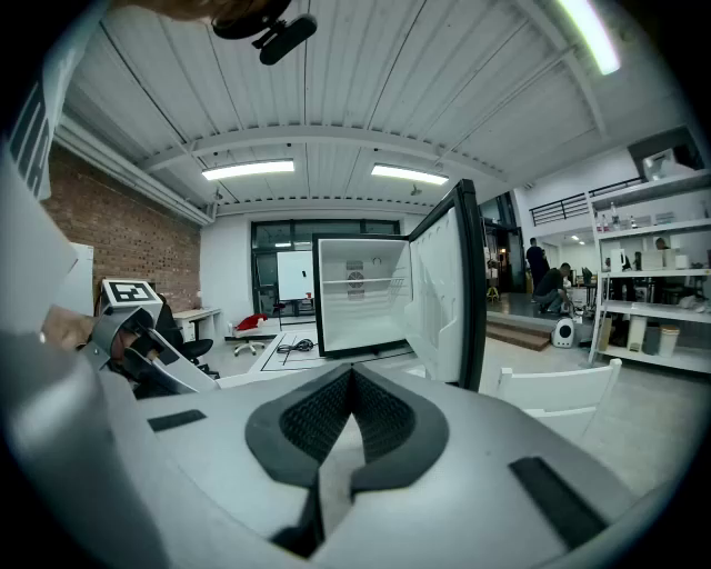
**Would the spot at x=231, y=251 be farther from the viewpoint than the open fridge located at x=358, y=297?**
Yep.

**Length of the straight line joining the spot at x=364, y=290 and the open fridge located at x=358, y=297?**
0.049 m.

**From where this photo was taken, how far away is the spot at x=199, y=292?**
2.826 m.

**How far is the spot at x=461, y=196 from where the picture was taken?**
0.266 m.

**The spot at x=283, y=157 to the spot at x=231, y=251, how far?**
2.265 m.

**Tell me how far into the scene the spot at x=283, y=157 sits, measured from the camera.**
2.046 m.

**Could you estimate how much farther the spot at x=271, y=141 is from the camera than the spot at x=364, y=290?**
0.625 m.

**The spot at x=356, y=333 is how far from the camera?**
0.760 m.

